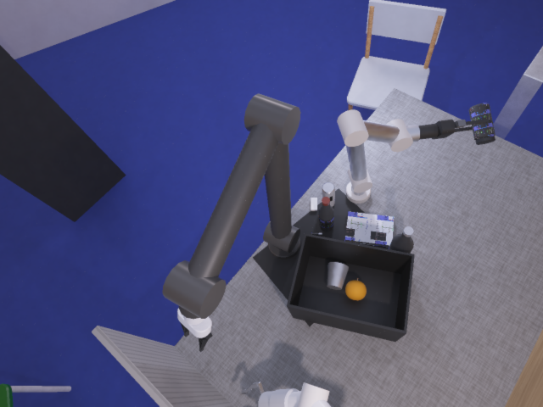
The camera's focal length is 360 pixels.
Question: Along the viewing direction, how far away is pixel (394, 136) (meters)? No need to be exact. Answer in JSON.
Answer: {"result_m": 1.2}

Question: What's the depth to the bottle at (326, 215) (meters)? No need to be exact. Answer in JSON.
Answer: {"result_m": 1.4}

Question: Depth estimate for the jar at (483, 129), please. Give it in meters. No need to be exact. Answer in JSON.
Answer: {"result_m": 1.2}

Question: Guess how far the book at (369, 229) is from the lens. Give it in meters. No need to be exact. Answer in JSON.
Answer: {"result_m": 1.5}

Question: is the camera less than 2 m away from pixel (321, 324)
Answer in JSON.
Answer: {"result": true}

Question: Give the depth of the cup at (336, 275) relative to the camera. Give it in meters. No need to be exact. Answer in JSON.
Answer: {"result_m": 1.3}

